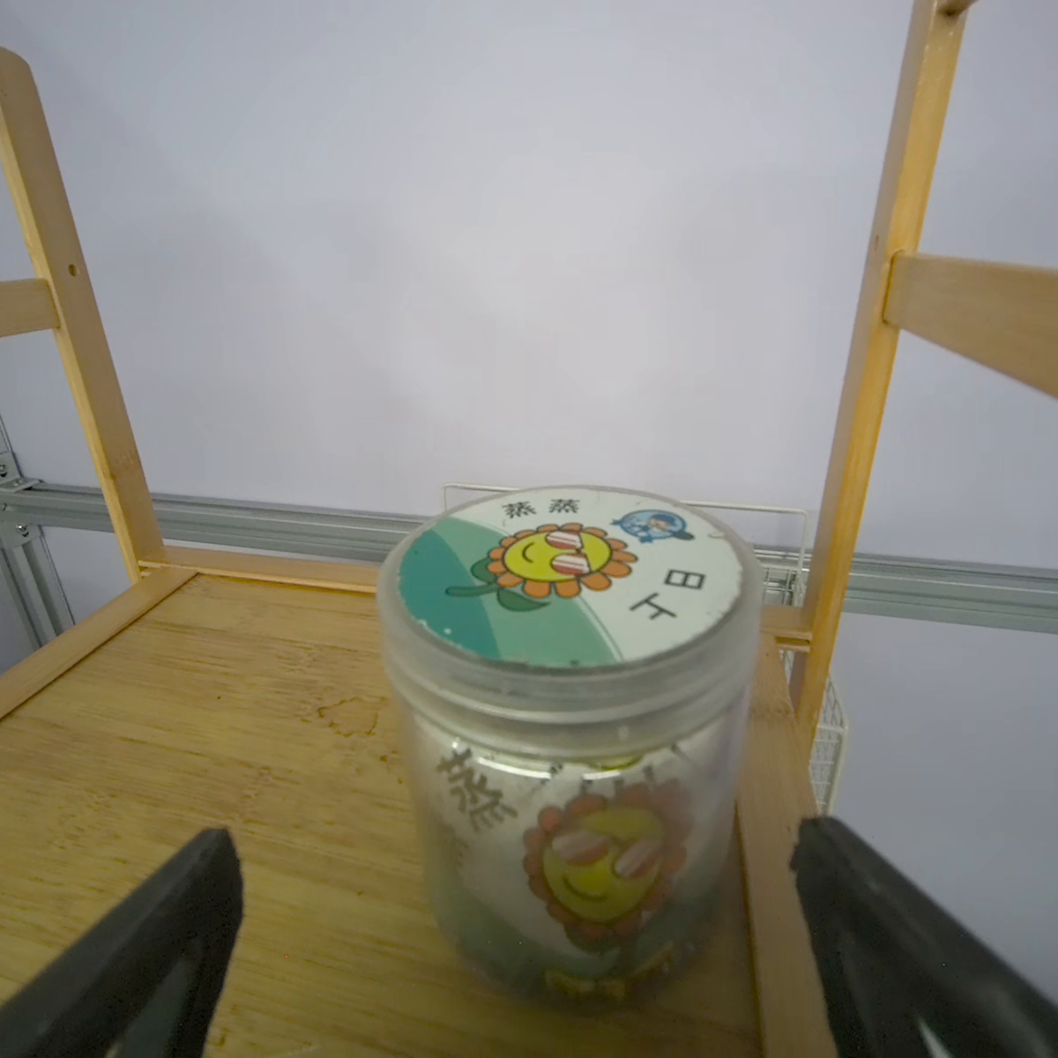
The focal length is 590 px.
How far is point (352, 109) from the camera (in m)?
0.392
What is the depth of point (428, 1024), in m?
0.130
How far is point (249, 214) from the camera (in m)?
0.437
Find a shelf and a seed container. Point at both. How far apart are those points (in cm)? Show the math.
Shelf: at (91, 734), depth ≈ 20.8 cm
Seed container: at (563, 734), depth ≈ 10.1 cm
Difference in the image plane ≈ 16.1 cm
Depth difference = 20.8 − 10.1 = 10.7 cm
Distance = √(difference in the image plane² + depth difference²) = √(16.1² + 10.7²) = 19.3 cm
